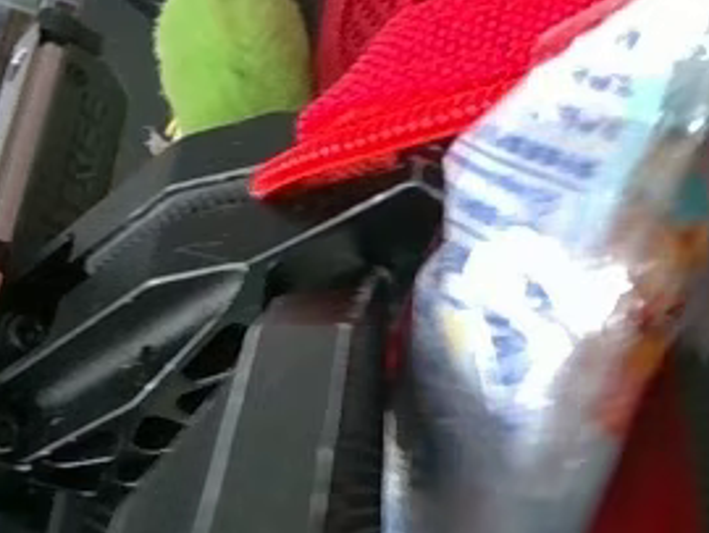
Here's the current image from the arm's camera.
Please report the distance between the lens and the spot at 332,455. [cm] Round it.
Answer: Roughly 6 centimeters.
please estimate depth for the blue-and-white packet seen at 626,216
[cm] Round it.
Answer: Somewhere near 7 centimeters.
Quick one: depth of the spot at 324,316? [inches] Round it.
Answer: The camera is 3 inches from the spot at 324,316.
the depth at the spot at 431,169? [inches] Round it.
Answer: It's about 4 inches away.
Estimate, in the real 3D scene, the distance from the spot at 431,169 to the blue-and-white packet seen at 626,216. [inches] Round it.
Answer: Somewhere around 1 inch.
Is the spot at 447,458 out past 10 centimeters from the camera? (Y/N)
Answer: N
